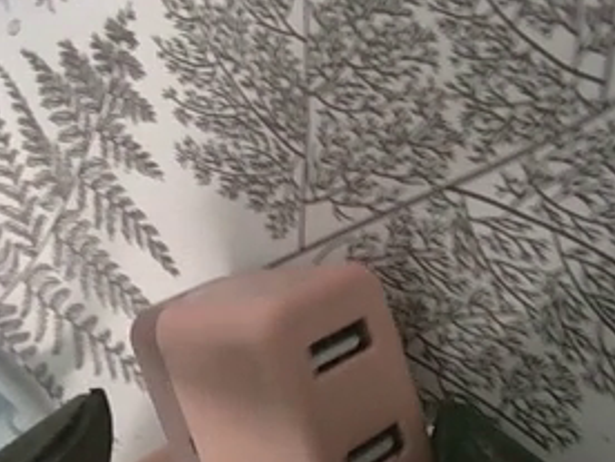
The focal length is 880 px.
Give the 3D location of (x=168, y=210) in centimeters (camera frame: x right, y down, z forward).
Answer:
(-2.9, -0.4, 18.2)

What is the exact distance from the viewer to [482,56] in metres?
0.127

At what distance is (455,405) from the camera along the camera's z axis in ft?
0.457

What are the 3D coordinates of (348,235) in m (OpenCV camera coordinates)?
(0.007, 0.001, 0.153)

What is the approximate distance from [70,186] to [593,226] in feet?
0.405

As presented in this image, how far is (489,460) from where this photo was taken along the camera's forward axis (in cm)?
11.1

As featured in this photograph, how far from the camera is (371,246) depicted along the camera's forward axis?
15.0cm

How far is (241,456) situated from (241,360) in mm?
20

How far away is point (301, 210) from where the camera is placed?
15.8 cm

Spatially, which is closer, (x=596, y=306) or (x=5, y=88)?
(x=596, y=306)

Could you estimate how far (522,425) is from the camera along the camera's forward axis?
0.141m

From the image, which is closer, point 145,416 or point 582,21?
point 582,21

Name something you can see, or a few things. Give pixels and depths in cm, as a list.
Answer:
- pink-brown plug (277, 398): 12.9 cm

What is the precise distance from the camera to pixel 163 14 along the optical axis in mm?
166

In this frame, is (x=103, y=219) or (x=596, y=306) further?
(x=103, y=219)

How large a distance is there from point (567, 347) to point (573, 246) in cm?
1.6

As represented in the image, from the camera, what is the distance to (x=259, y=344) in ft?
0.418

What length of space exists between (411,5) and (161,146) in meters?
0.066
